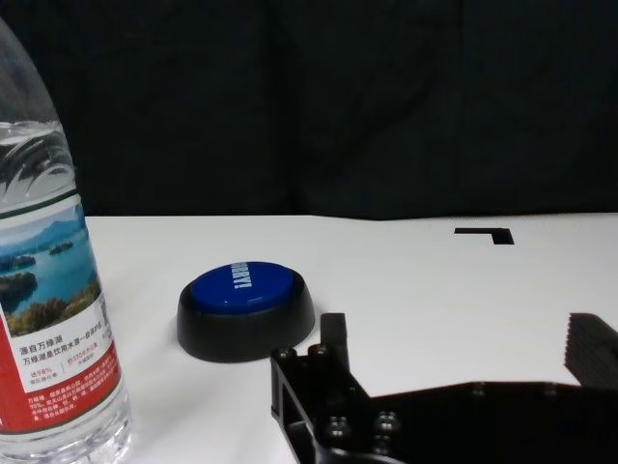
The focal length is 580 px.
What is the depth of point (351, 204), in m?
0.577
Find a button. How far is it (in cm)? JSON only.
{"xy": [243, 304], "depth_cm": 33.7}
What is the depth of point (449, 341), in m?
0.347
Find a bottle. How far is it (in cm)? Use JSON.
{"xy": [48, 289], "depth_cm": 22.4}
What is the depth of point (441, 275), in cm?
43.7
